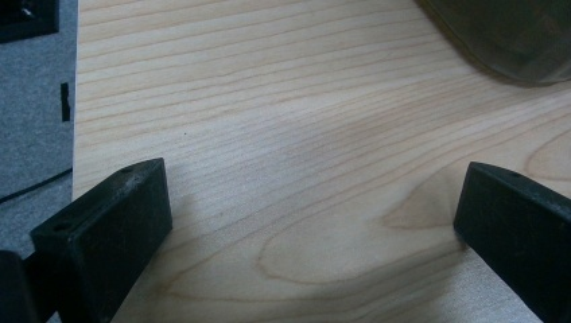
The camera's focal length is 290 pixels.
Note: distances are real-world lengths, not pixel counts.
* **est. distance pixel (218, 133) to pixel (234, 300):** 2.3 inches
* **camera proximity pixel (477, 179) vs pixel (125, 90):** pixel (477, 179)
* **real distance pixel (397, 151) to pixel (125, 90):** 4.4 inches
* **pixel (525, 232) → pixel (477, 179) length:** 0.7 inches
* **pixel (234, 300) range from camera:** 3.5 inches
